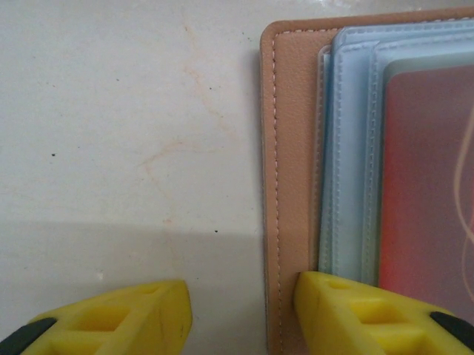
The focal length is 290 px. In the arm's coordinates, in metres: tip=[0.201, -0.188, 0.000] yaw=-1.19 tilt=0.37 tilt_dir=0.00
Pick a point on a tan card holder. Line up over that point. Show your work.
Tan card holder: pixel (292, 44)
Going straight down, the gripper lands at: (242, 285)
Gap right in the image ≈ 0.010 m
Gap up in the image ≈ 0.069 m
Image right, in the arm's axes = (cos(yaw), sin(yaw)) = (cos(-1.19), sin(-1.19)) = (0.372, -0.928)
Image up, in the arm's axes = (-sin(yaw), cos(yaw)) = (0.928, 0.372)
Move = gap right · image right + gap up · image up = 0.010 · (0.372, -0.928) + 0.069 · (0.928, 0.372) = (0.068, 0.016) m
Goal = tip + move = (0.201, -0.188) + (0.068, 0.016) = (0.269, -0.172) m
Length of the move = √(0.068² + 0.016²) = 0.070 m
Lined up to begin with (within 0.02 m)? 0.070 ≥ 0.02, so no
